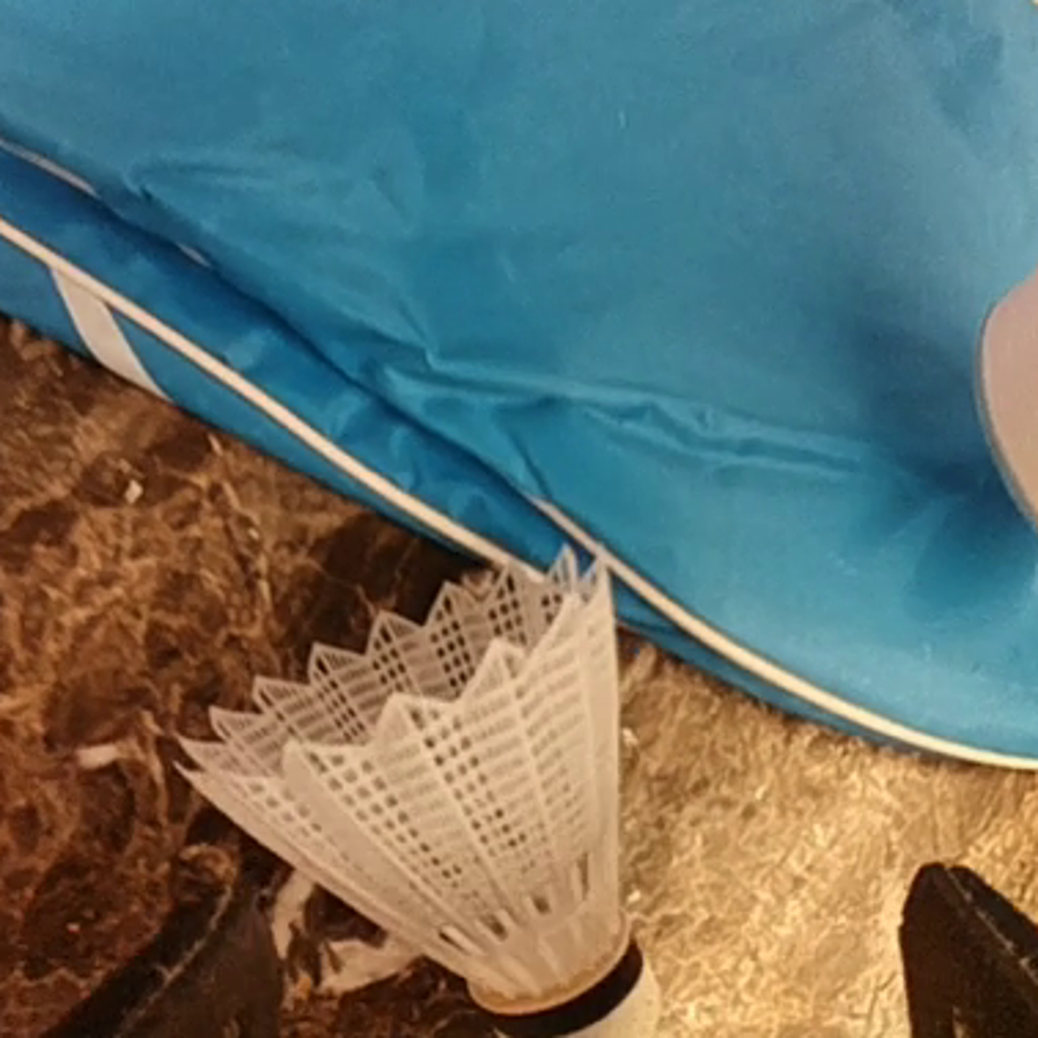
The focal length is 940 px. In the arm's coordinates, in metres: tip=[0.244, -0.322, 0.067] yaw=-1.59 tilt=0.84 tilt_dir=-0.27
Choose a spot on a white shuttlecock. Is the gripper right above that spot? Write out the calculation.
White shuttlecock: pixel (435, 778)
Going straight down, the gripper lands at: (548, 909)
Error right in the picture ≈ -0.017 m
Error up in the picture ≈ 0.017 m
Picture right, in the arm's axes = (cos(yaw), sin(yaw)) = (cos(-1.59), sin(-1.59)) = (-0.019, -1.000)
Picture up, in the arm's axes = (-sin(yaw), cos(yaw)) = (1.000, -0.019)
Move = error right × picture right + error up × picture up = -0.017 × (-0.019, -1.000) + 0.017 × (1.000, -0.019) = (0.017, 0.017) m
Goal = tip + move = (0.244, -0.322) + (0.017, 0.017) = (0.261, -0.305) m
Distance to move = √(0.017² + 0.017²) = 0.024 m
Lined up (within 0.02 m)? 0.024 ≥ 0.02, so no
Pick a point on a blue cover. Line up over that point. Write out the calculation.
Blue cover: pixel (506, 166)
Going straight down, the gripper lands at: (548, 909)
Error right in the picture ≈ -0.004 m
Error up in the picture ≈ 0.129 m
Picture right, in the arm's axes = (cos(yaw), sin(yaw)) = (cos(-1.59), sin(-1.59)) = (-0.019, -1.000)
Picture up, in the arm's axes = (-sin(yaw), cos(yaw)) = (1.000, -0.019)
Move = error right × picture right + error up × picture up = -0.004 × (-0.019, -1.000) + 0.129 × (1.000, -0.019) = (0.129, 0.002) m
Goal = tip + move = (0.244, -0.322) + (0.129, 0.002) = (0.373, -0.320) m
Distance to move = √(0.129² + 0.002²) = 0.129 m
Lined up before moving (within 0.02 m)? 0.129 ≥ 0.02, so no
